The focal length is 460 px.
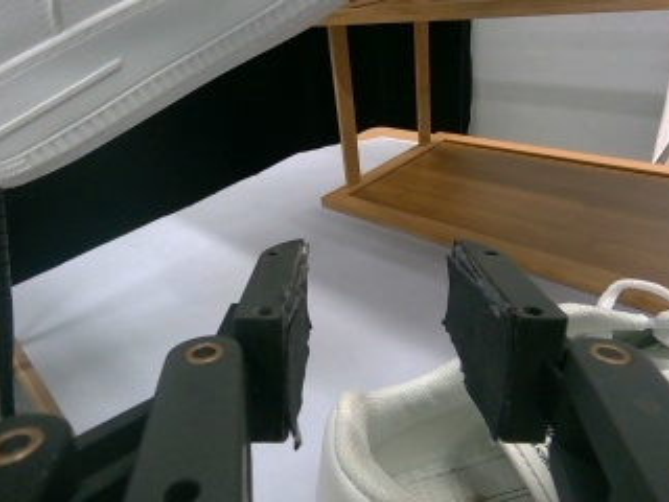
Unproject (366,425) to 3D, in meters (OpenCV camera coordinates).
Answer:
(0.010, 0.056, 0.145)

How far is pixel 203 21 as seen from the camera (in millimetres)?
179

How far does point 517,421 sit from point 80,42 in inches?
7.46

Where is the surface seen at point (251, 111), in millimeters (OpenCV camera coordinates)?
(-260, -438, 1434)

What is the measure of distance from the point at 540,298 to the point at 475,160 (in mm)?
483

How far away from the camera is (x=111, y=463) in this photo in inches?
2.48

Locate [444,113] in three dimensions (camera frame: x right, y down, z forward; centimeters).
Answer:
(44.6, -55.6, 183.8)

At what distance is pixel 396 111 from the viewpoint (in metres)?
1.781

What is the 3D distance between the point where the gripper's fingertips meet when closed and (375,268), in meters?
0.275

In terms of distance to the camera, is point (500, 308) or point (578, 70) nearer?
point (500, 308)

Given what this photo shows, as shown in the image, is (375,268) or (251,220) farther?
(251,220)

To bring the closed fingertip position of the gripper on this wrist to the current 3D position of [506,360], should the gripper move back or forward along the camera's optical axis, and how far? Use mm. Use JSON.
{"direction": "back", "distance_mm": 37}

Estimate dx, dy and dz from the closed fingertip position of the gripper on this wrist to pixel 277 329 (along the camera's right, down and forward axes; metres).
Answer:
(-0.019, 0.006, -0.038)

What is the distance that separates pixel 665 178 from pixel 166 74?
0.463 meters

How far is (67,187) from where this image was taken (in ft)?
3.807

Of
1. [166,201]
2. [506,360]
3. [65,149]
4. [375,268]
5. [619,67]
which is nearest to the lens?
[506,360]

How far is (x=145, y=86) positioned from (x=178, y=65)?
0.016 metres

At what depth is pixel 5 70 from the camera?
0.167 metres

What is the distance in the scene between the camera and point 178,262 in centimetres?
44.2

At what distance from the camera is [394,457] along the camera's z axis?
0.184 meters

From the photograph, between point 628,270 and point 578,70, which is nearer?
point 628,270

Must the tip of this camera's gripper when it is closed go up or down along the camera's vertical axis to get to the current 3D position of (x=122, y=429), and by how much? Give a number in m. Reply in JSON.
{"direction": "down", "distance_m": 0.019}

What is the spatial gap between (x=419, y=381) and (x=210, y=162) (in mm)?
1327

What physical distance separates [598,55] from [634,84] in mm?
158

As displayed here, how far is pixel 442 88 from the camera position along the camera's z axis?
5.878 feet

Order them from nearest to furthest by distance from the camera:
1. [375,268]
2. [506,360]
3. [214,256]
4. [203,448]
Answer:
[203,448], [506,360], [375,268], [214,256]

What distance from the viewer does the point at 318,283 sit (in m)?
0.380
